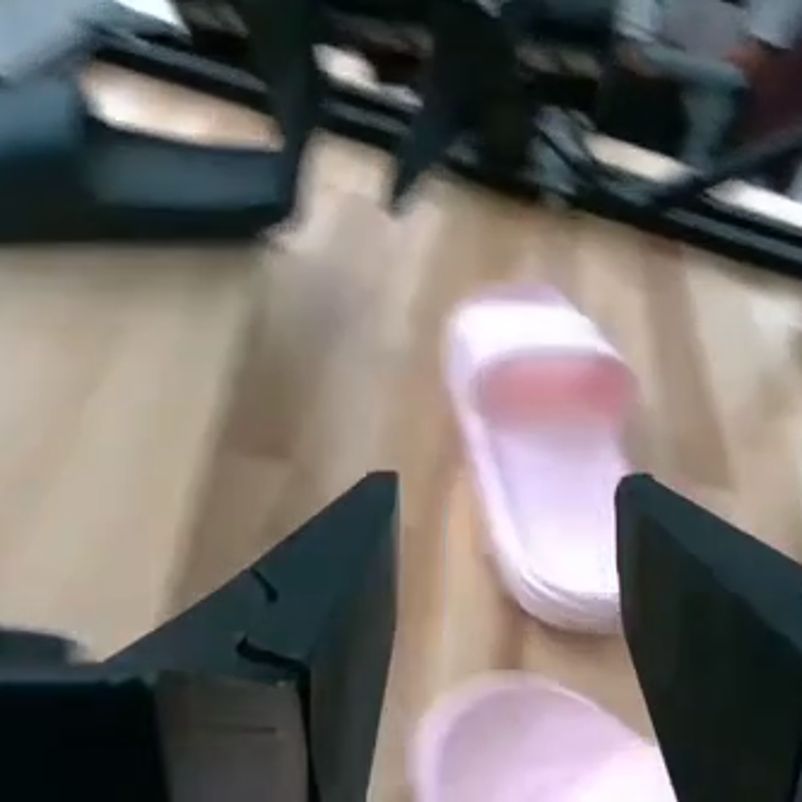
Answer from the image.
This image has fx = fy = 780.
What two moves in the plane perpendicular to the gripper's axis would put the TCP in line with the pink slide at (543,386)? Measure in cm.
Right: 4.3 centimetres, down: 10.2 centimetres
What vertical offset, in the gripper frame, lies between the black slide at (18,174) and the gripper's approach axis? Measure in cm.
Up: 1.8 centimetres
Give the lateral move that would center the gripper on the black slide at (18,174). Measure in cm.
Left: 22.8 centimetres
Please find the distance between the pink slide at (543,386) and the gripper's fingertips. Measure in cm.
34.3 centimetres
